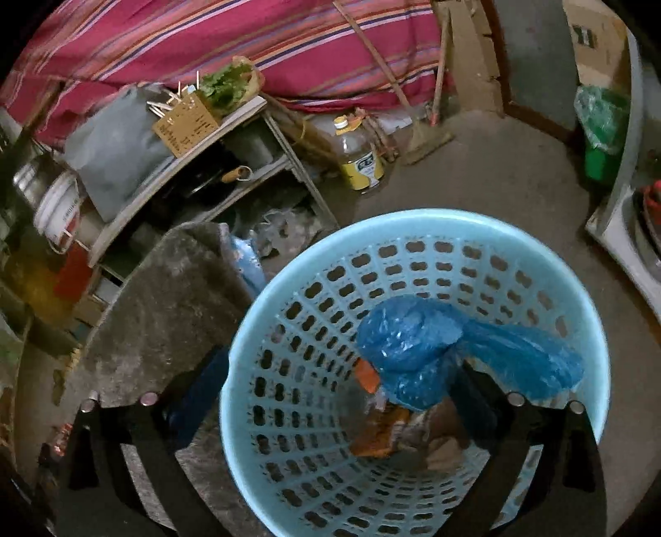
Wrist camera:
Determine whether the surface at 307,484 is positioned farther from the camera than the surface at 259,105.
No
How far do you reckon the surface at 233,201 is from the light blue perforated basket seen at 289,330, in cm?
That's roughly 62.6 centimeters.
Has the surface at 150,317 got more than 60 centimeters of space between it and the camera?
No
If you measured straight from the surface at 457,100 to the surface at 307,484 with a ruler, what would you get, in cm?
I'd say 160.0 centimeters.
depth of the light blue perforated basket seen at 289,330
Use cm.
20.6 centimeters or so.
